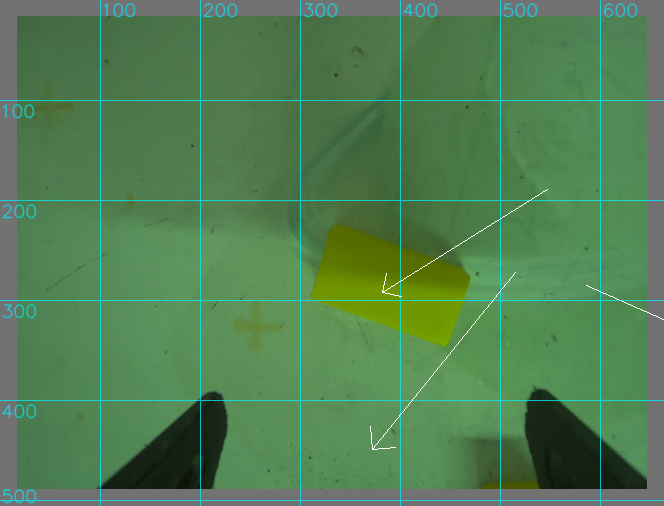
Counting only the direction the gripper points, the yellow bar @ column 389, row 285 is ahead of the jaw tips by 1.8 in.
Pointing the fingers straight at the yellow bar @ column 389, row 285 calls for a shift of 0.2 in right and 0.4 in up.
